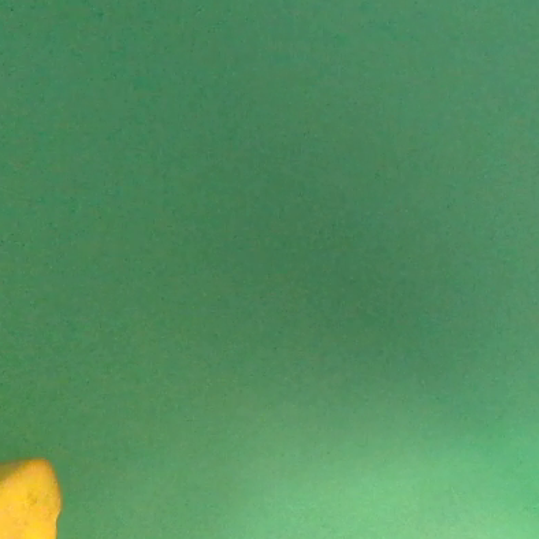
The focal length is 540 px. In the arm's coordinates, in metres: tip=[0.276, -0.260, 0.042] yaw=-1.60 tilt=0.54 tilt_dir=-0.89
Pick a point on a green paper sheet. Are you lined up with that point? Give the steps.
Green paper sheet: pixel (234, 229)
Spot straight below the gripper: (277, 440)
Error right in the picture ≈ -0.008 m
Error up in the picture ≈ 0.045 m
Picture right, in the arm's axes = (cos(yaw), sin(yaw)) = (cos(-1.60), sin(-1.60)) = (-0.029, -1.000)
Picture up, in the arm's axes = (-sin(yaw), cos(yaw)) = (1.000, -0.029)
Move = error right × picture right + error up × picture up = -0.008 × (-0.029, -1.000) + 0.045 × (1.000, -0.029) = (0.045, 0.007) m
New position = tip + move = (0.276, -0.260) + (0.045, 0.007) = (0.321, -0.253) m
Length of the move = √(0.045² + 0.007²) = 0.046 m
Lined up (within 0.02 m)? 0.046 ≥ 0.02, so no
